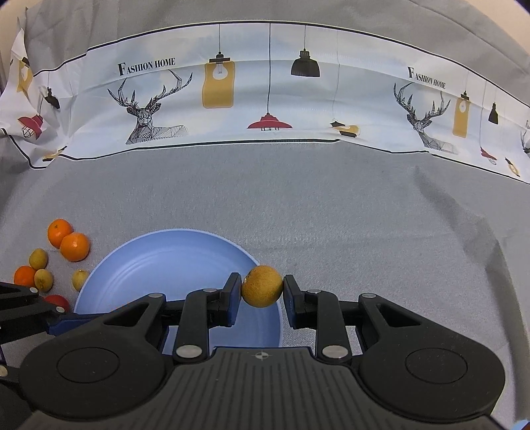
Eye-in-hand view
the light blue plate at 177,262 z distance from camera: 250 millimetres
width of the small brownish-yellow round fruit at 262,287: 23 millimetres
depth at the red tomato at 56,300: 188 millimetres
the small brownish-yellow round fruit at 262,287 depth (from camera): 140 millimetres
